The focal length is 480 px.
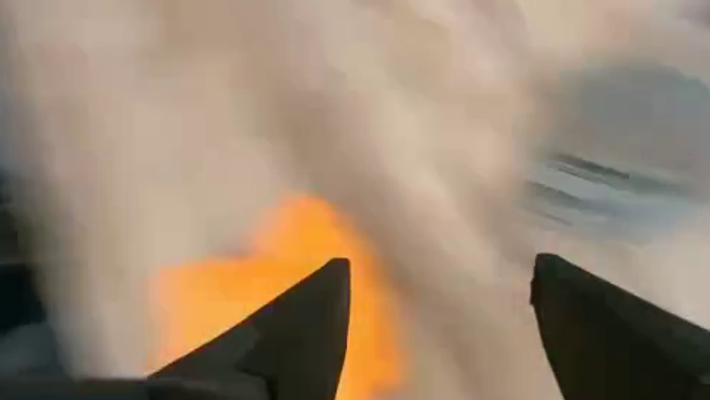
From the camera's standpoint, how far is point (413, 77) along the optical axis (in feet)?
1.08

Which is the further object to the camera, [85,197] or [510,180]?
[85,197]

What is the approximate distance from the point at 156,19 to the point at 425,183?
0.862 feet

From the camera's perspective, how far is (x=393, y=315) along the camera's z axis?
0.30 m

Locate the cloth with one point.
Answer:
(277, 286)

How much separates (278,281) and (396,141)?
0.12 m

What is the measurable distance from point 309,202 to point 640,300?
26.9cm

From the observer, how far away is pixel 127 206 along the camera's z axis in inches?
14.64

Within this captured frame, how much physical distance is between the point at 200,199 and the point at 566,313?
31.0 centimetres

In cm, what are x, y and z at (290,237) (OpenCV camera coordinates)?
(-4.3, 2.5, 32.7)

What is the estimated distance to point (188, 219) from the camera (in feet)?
1.17

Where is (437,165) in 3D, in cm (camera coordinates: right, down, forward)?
(5.5, -2.3, 31.4)

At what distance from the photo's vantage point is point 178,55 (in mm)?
387

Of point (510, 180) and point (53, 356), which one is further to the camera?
point (53, 356)

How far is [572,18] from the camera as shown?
1.012 feet

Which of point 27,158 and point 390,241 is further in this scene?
point 27,158

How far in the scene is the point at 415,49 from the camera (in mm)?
335

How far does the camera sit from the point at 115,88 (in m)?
0.40
